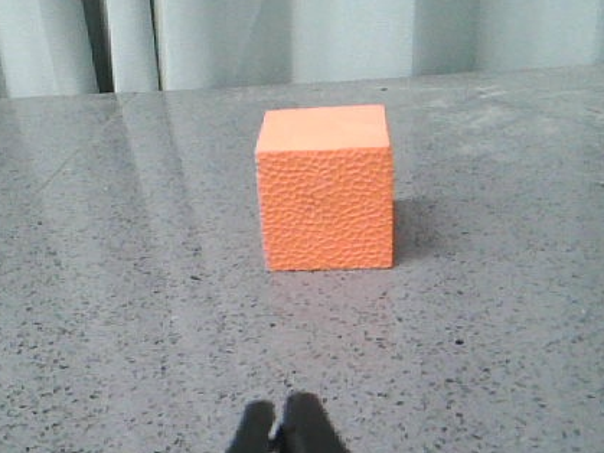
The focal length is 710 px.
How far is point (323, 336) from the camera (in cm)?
28.1
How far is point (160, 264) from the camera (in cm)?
34.7
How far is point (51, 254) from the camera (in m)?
0.366
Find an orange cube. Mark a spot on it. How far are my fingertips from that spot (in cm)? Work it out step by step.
Where the fingertips would meet: at (297, 452), depth ≈ 11.7 cm
Orange cube: at (323, 159), depth ≈ 30.2 cm
Forward = object depth - fingertip depth = 30.2 - 11.7 = 18.5 cm
Right of the fingertips ≈ 1.6 cm
Down from the fingertips ≈ -7.4 cm
Total distance = √(forward² + right² + down²) = √(18.5² + 1.6² + (-7.4)²) = 20.0 cm
